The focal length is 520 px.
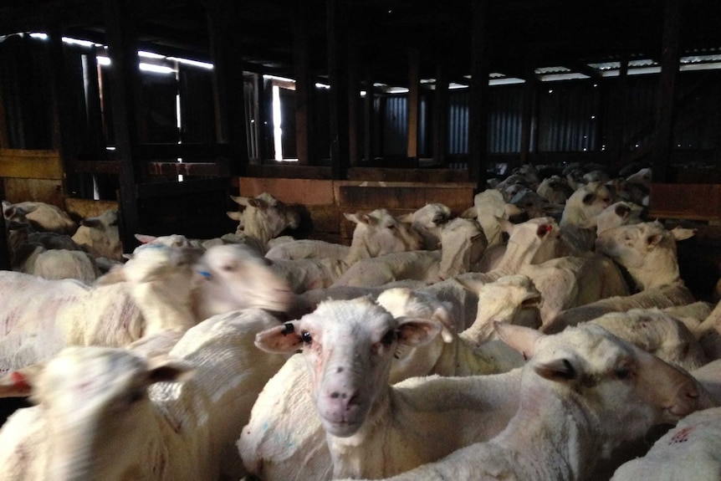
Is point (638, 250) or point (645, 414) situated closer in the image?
point (645, 414)

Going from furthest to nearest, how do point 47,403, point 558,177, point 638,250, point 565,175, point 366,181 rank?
point 565,175 → point 558,177 → point 366,181 → point 638,250 → point 47,403

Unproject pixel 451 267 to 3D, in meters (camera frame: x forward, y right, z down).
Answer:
(5.21, 0.91, 0.27)

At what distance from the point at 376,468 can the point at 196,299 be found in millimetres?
1784

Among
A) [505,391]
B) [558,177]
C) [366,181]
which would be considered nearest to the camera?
[505,391]

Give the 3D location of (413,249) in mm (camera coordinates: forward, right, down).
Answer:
(6016, 613, 106)

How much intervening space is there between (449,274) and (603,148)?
16698 mm

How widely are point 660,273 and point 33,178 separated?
30.3 ft

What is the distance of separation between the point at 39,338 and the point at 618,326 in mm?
3696

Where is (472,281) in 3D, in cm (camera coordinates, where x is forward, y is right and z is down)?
(414, 89, 33)

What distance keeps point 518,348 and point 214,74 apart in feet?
21.8

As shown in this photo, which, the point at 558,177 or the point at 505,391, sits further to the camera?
the point at 558,177

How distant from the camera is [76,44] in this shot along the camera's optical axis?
35.2ft

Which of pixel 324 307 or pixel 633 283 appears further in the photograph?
pixel 633 283

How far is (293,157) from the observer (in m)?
18.6

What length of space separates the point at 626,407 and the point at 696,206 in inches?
167

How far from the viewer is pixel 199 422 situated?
2.26m

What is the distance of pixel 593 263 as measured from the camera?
4945 mm

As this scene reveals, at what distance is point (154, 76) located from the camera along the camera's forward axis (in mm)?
13180

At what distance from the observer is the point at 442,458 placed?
2.05m

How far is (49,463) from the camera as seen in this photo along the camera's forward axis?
1.56 m

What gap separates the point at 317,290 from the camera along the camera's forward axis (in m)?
4.30

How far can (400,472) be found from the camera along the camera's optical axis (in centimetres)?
211
